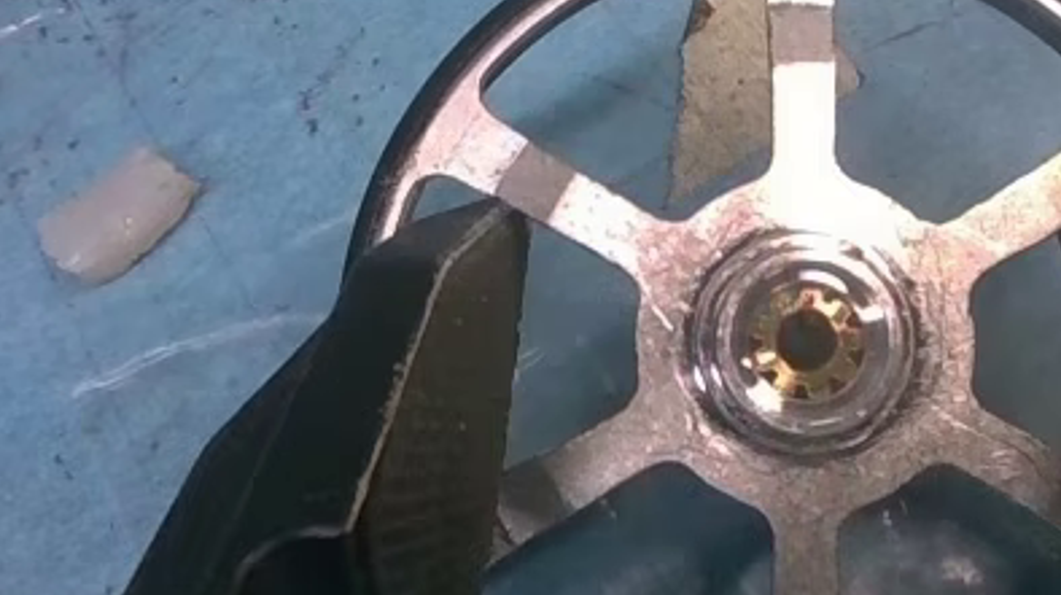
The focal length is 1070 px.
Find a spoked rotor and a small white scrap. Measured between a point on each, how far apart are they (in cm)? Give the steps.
Spoked rotor: at (803, 335), depth ≈ 9.7 cm
Small white scrap: at (111, 214), depth ≈ 12.7 cm
Offset across the image ≈ 8.1 cm
Depth offset = 12.7 - 9.7 = 3.0 cm
Distance = √(offset across the image² + depth offset²) = √(8.1² + 3.0²) = 8.6 cm
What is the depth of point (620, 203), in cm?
10.1
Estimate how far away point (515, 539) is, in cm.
10.1
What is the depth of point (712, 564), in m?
0.109
